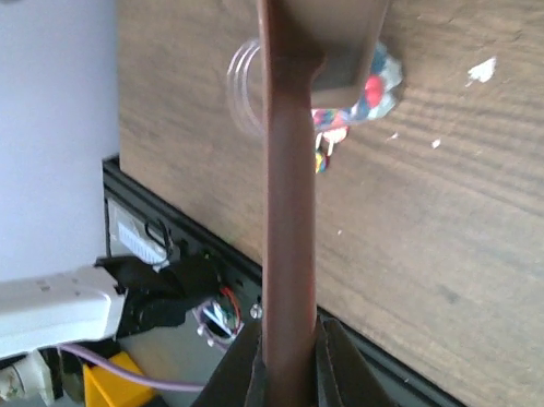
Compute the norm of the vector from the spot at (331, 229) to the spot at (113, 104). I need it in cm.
Approximately 47cm.
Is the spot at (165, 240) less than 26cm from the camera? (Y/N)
N
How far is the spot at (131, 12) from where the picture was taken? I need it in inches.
Roughly 22in.
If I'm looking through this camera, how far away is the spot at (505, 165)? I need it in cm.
It's about 28cm away.
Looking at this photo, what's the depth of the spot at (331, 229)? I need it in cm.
The depth is 40cm.
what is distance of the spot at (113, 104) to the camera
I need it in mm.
About 697mm.
